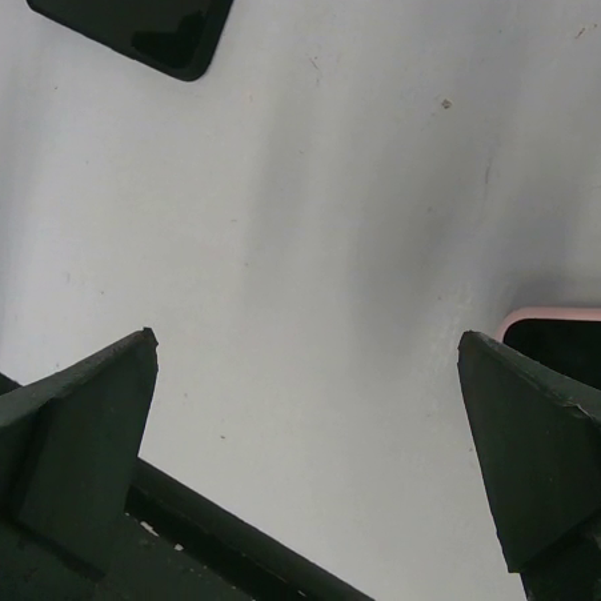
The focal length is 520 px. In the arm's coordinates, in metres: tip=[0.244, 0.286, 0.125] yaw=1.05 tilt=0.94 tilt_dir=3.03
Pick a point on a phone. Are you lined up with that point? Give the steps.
Phone: at (155, 11)
Where the gripper would land, going straight down: (422, 308)
Offset right in the picture ≈ -0.150 m
Offset up in the picture ≈ 0.167 m
Picture right, in the arm's axes = (cos(yaw), sin(yaw)) = (cos(1.05), sin(1.05)) = (0.498, 0.867)
Picture up, in the arm's axes = (-sin(yaw), cos(yaw)) = (-0.867, 0.498)
Move = offset right * picture right + offset up * picture up = -0.150 * (0.498, 0.867) + 0.167 * (-0.867, 0.498) = (-0.219, -0.047) m
Goal = tip + move = (0.244, 0.286) + (-0.219, -0.047) = (0.025, 0.239) m
Length of the move = sqrt((-0.219)^2 + (-0.047)^2) = 0.224 m
Lined up (within 0.02 m)? 0.224 >= 0.02, so no
